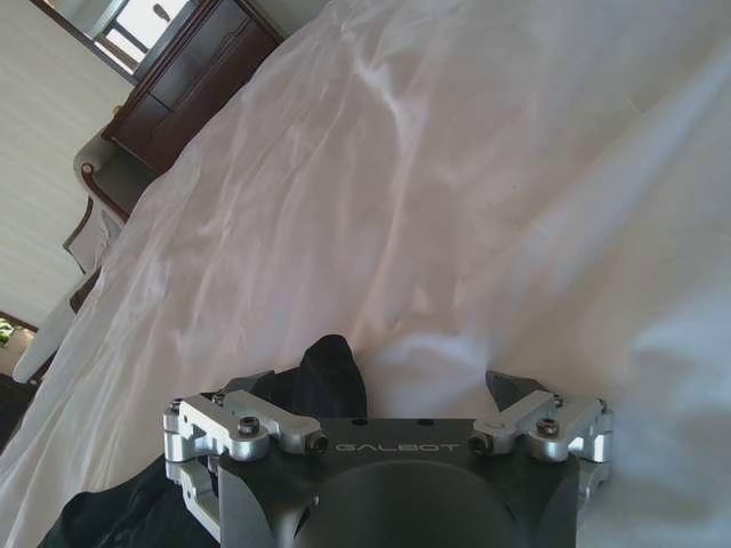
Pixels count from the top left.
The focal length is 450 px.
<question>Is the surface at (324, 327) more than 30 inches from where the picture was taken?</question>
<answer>No.</answer>
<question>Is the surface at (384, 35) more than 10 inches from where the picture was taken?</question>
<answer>Yes.</answer>
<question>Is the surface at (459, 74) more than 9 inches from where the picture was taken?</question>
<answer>Yes.</answer>
